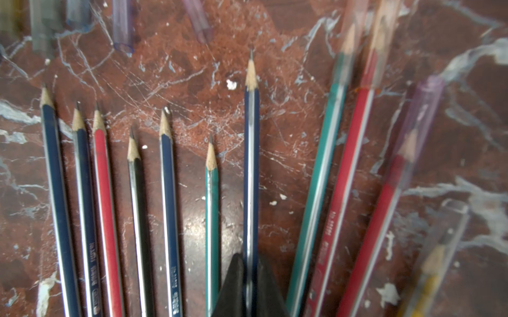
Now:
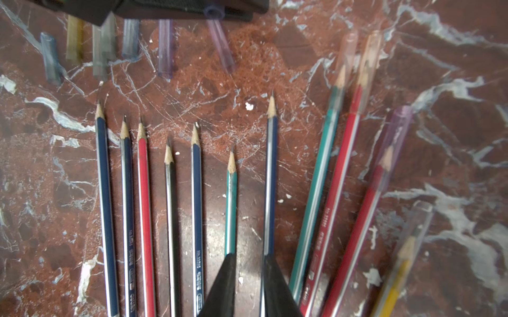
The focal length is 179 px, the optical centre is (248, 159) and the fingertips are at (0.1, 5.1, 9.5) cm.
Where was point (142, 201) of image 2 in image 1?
[103, 208]
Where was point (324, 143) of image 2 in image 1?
[327, 128]
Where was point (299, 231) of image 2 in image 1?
[296, 240]
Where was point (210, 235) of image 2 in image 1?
[188, 247]
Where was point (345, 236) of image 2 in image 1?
[354, 245]
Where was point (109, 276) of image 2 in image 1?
[68, 298]
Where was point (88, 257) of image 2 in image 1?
[45, 275]
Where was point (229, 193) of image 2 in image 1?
[209, 195]
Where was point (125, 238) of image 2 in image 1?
[85, 252]
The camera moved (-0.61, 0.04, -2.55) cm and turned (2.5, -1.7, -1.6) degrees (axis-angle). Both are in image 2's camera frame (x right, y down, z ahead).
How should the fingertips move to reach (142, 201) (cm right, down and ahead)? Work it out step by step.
In image 1: (103, 208)
Lens distortion: small
With the camera's turn undone = (103, 208) rotated by (-2.5, 1.7, 1.6) degrees = (108, 211)
Disparity in x = 108 - 142 = -34 px
Pixels from centre = 108 - 248 = -140 px
Depth = (focal length * move right - pixels from centre * move ahead) / disparity = (179 * (-0.61) - (-140) * (-2.55)) / (-34) = (-109.19 - 357) / (-34) = -466.19 / (-34) = 13.7 cm
Right of the camera ~ -8.1 cm
Down from the camera ~ 3.0 cm
Offset = (right, down, depth) - fingertips = (-8.1, 3.0, 13.7) - (0.1, 5.1, 9.5) = (-8.2, -2.1, 4.2) cm
Would the fingertips close on that exact spot? no
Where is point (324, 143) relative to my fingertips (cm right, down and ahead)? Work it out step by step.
In image 1: (327, 128)
Lens distortion: small
With the camera's turn undone = (327, 128) rotated by (-2.5, 1.7, 1.6) degrees = (334, 138)
Disparity in x = 334 - 324 = 10 px
Pixels from centre = 334 - 248 = 86 px
Depth = (focal length * move right - pixels from centre * move ahead) / disparity = (179 * (-0.61) - 86 * (-2.55)) / 10 = (-109.19 - (-219.3)) / 10 = 110.11 / 10 = 11.0 cm
Right of the camera = (x - centre x) * depth / focal length = (324 - 248) * 11.0 / 179 = 4.7 cm
Down from the camera = (y - centre y) * depth / focal length = (143 - 159) * 11.0 / 179 = -1.0 cm
Offset = (right, down, depth) - fingertips = (4.7, -1.0, 11.0) - (0.1, 5.1, 9.5) = (4.6, -6.1, 1.5) cm
Would the fingertips close on that exact spot? no
